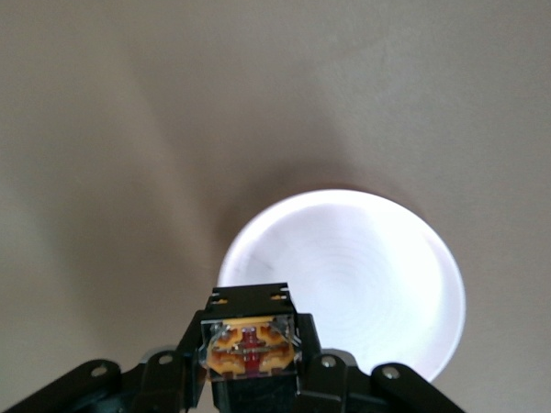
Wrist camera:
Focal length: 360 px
Q: What's the camera depth reading for the orange switch seen at (249, 347)? Give it in centimetres. Return JSON.
A: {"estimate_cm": 12.8}
Q: Okay, the point at (50, 355) versus the point at (111, 31): which one's closer to the camera? Return JSON.
A: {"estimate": "point at (111, 31)"}
Q: depth from camera for the point at (376, 284)
Give it in centimetres. Return JSON.
A: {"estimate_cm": 27.8}
Q: Give me the depth of the point at (251, 228). Give it in centimetres. Return JSON.
A: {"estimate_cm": 27.2}
